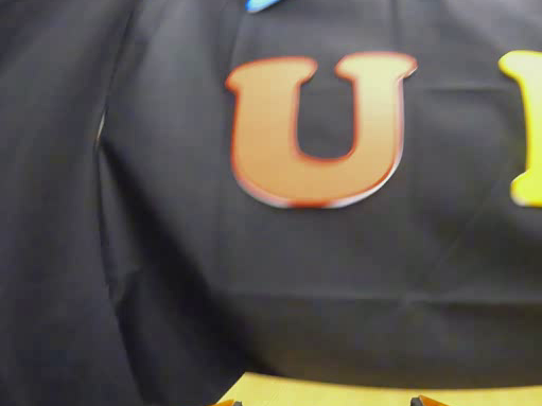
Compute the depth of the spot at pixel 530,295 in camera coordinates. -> The spot at pixel 530,295 sits 0.369 meters from the camera.
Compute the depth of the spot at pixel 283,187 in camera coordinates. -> The spot at pixel 283,187 sits 0.511 meters from the camera.
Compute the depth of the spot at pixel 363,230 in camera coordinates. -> The spot at pixel 363,230 sits 0.466 meters from the camera.
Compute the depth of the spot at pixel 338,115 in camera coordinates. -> The spot at pixel 338,115 sits 0.492 meters from the camera.
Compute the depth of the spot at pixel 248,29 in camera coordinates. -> The spot at pixel 248,29 sits 0.568 meters from the camera.
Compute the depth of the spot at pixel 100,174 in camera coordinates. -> The spot at pixel 100,174 sits 0.585 meters from the camera.
